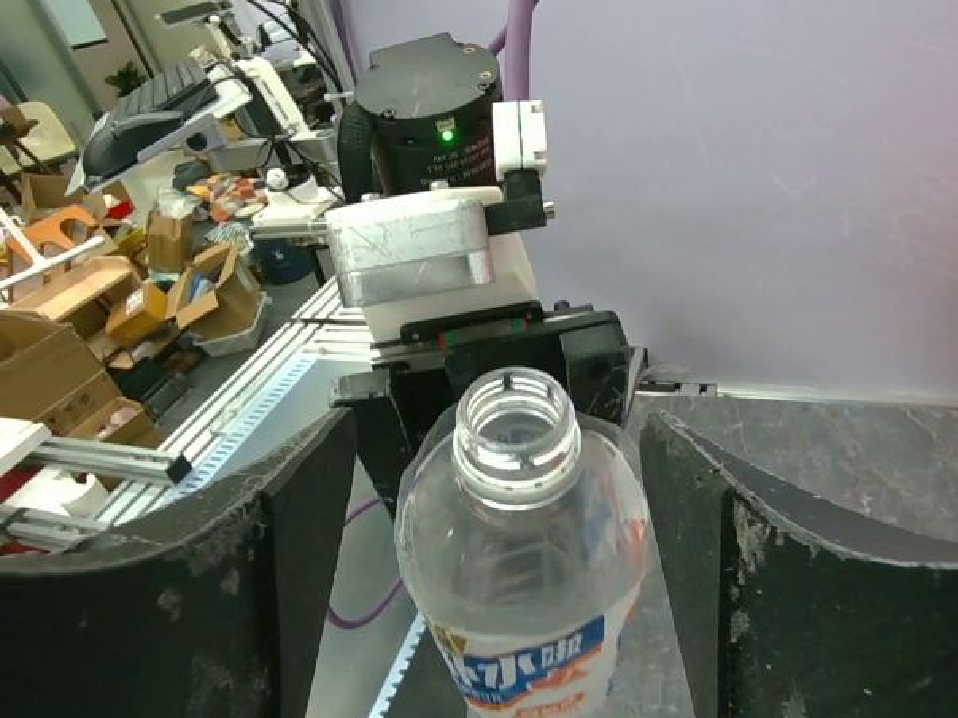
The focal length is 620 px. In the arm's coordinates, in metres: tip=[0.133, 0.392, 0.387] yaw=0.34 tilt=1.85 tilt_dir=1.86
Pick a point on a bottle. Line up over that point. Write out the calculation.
Bottle: pixel (520, 510)
Spot straight below the gripper: (499, 433)
Offset right in the picture ≈ 0.003 m
Offset up in the picture ≈ -0.014 m
Picture right, in the arm's axes = (cos(yaw), sin(yaw)) = (cos(0.34), sin(0.34)) = (0.943, 0.333)
Picture up, in the arm's axes = (-sin(yaw), cos(yaw)) = (-0.333, 0.943)
Move = offset right × picture right + offset up × picture up = 0.003 × (0.943, 0.333) + (-0.014) × (-0.333, 0.943) = (0.007, -0.012) m
New position = tip + move = (0.133, 0.392) + (0.007, -0.012) = (0.140, 0.380) m
Distance to move = √(0.007² + (-0.012)²) = 0.014 m
Already lined up (within 0.02 m)? 0.014 < 0.02, so yes
